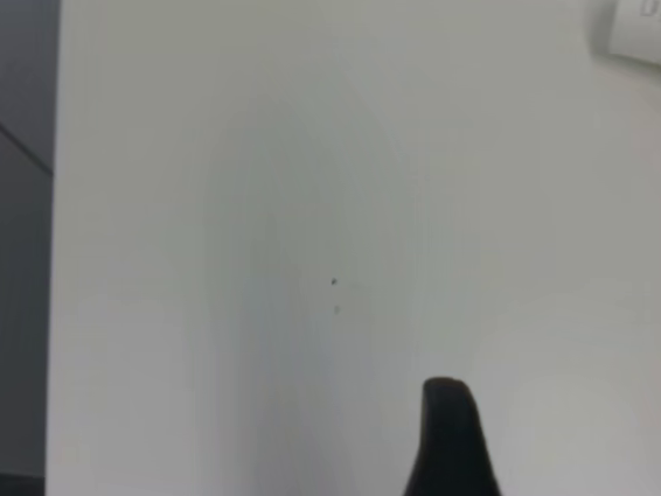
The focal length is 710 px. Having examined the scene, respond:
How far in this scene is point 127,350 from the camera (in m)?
0.519

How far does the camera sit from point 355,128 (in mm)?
559

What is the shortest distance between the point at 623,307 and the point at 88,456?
37.8 cm

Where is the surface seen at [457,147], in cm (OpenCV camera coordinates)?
(9.5, -7.6, 54.1)

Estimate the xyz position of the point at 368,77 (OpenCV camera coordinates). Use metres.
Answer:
(0.030, -0.136, 0.573)

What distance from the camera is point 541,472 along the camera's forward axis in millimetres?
451

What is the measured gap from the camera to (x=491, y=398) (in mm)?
471

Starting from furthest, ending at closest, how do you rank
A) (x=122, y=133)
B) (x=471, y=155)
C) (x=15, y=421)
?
(x=15, y=421)
(x=122, y=133)
(x=471, y=155)

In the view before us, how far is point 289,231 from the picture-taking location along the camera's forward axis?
535 mm

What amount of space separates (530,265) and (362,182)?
0.452 feet

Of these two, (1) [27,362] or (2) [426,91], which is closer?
(2) [426,91]

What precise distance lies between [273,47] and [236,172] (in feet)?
0.378

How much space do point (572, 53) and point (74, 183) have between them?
0.402 m

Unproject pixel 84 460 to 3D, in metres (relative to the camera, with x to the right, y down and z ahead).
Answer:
(-0.169, 0.147, 0.495)

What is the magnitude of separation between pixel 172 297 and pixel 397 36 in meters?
0.274

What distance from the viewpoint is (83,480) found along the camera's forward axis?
490 millimetres

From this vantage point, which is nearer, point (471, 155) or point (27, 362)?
point (471, 155)

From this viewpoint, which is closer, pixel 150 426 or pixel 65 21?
pixel 150 426

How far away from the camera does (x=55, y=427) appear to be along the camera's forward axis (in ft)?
1.659

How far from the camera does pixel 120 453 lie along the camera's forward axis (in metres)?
0.493

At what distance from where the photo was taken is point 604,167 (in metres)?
0.518

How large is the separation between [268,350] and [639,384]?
248mm

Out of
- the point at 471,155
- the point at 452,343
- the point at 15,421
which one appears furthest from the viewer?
the point at 15,421
